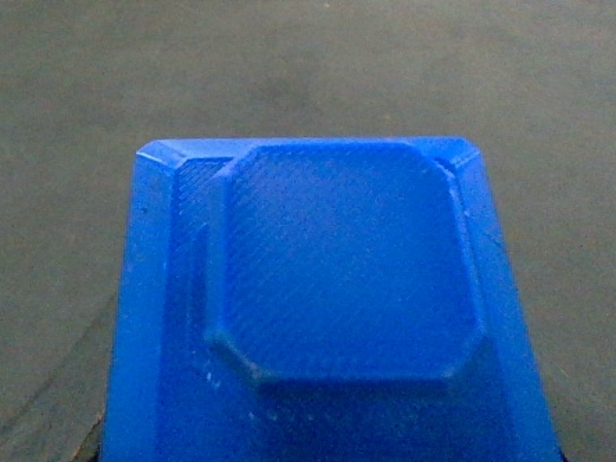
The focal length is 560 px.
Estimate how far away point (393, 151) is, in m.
0.072
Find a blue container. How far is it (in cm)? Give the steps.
Pixel: (255, 303)
Endpoints: (120, 303), (518, 303)
Size in the image = 518 - 120 = 398 px
Real size ≈ 4.7 cm
Distance = focal length × real size / size in the image = 560 × 4.7 / 398 = 6.6 cm
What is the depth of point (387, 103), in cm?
71.0
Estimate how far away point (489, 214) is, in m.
0.069
